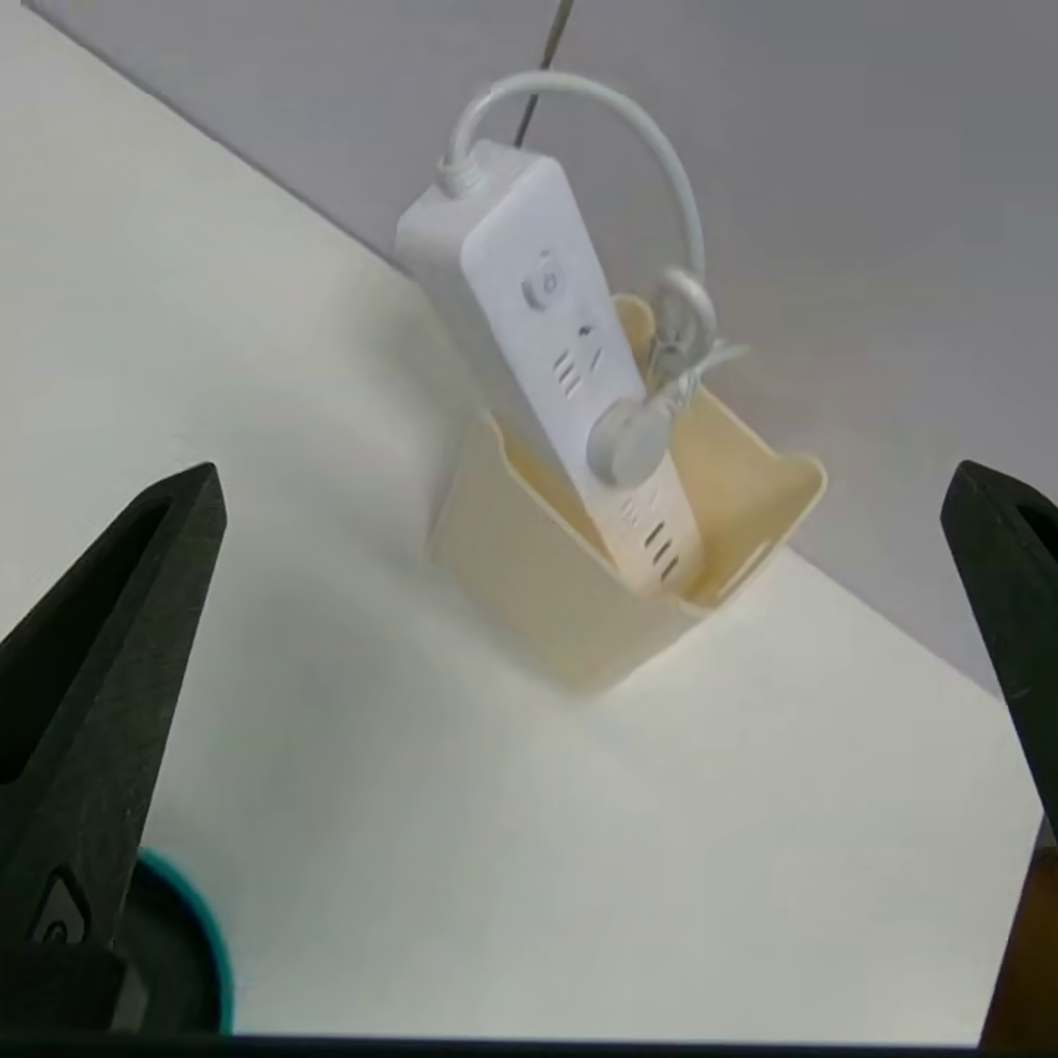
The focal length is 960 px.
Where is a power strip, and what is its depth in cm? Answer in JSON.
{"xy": [494, 247], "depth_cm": 28.9}
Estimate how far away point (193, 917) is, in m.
0.31
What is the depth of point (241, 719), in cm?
41.0
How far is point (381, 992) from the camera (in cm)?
37.6
